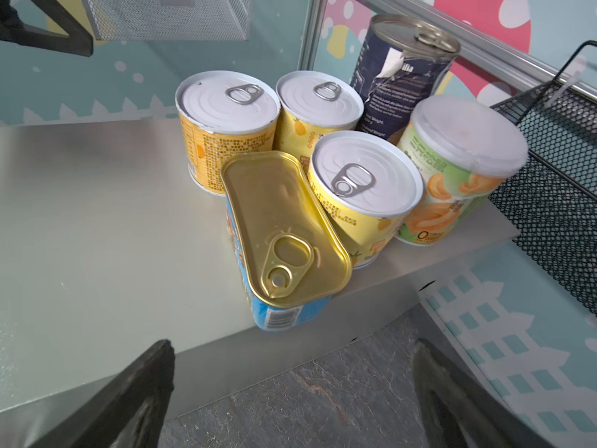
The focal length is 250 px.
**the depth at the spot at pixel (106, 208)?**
Approximately 0.180 meters.

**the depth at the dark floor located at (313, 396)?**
Approximately 0.450 meters.

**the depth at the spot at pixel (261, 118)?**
Approximately 0.178 meters.

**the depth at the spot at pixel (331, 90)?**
Approximately 0.216 meters.

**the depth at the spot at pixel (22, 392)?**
Approximately 0.119 meters.

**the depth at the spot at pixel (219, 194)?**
Approximately 0.206 meters.

